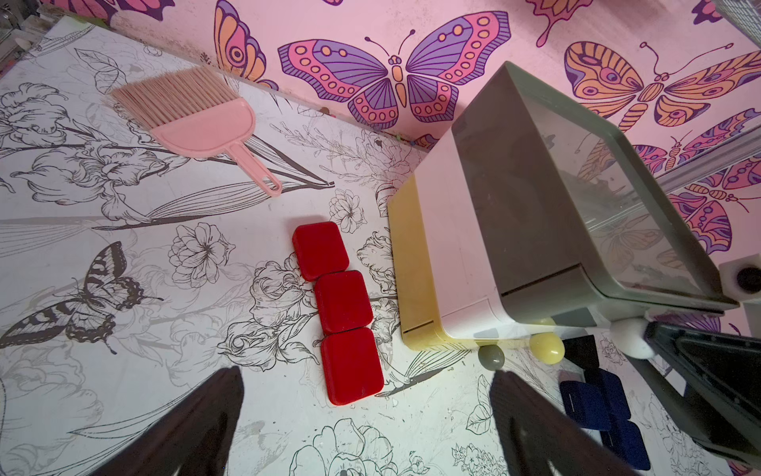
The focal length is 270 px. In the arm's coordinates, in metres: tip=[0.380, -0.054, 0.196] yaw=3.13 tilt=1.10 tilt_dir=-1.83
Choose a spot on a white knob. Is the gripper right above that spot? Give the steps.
White knob: pixel (628, 340)
Spot straight below the gripper: (279, 404)
Gap right in the picture ≈ 0.227 m
Gap up in the picture ≈ 0.036 m
Picture right, in the arm's axes = (cos(yaw), sin(yaw)) = (cos(3.13), sin(3.13)) = (-1.000, 0.012)
Picture up, in the arm's axes = (-sin(yaw), cos(yaw)) = (-0.012, -1.000)
Move = gap right * picture right + gap up * picture up = 0.227 * (-1.000, 0.012) + 0.036 * (-0.012, -1.000) = (-0.227, -0.033) m
Goal = tip + move = (0.380, -0.054) + (-0.227, -0.033) = (0.153, -0.087) m
Length of the move = sqrt((-0.227)^2 + (-0.033)^2) = 0.229 m
Lined up (within 0.02 m)? 0.229 >= 0.02, so no
